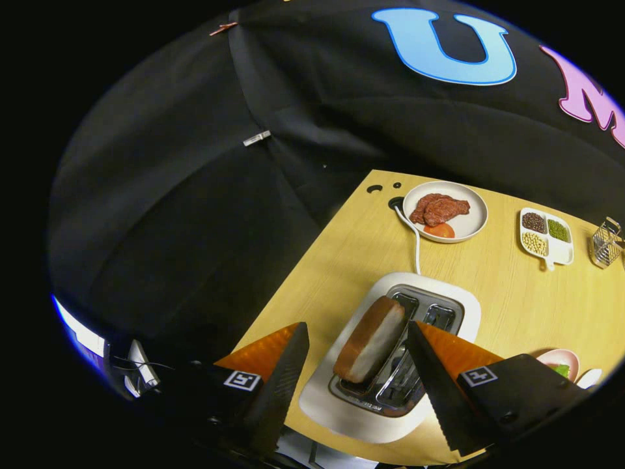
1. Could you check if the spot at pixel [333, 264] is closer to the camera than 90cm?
yes
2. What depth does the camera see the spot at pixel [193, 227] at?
Roughly 57.4cm from the viewpoint.
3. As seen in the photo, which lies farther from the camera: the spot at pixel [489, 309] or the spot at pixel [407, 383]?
The spot at pixel [489, 309] is farther.
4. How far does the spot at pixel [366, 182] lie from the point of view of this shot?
It's about 62.7cm away.
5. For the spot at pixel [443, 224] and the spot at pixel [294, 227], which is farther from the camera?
I'd go with the spot at pixel [294, 227].
